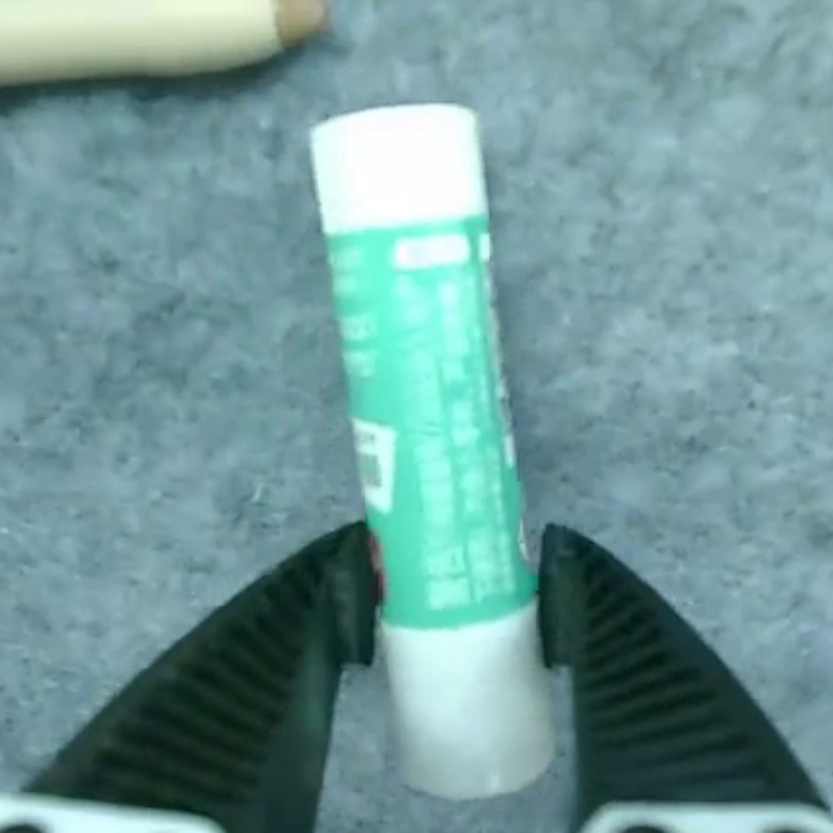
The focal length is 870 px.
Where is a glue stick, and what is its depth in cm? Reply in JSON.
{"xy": [399, 169], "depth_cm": 10.1}
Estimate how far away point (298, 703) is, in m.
0.094
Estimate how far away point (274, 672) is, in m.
0.097
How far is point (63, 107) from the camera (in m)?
0.116
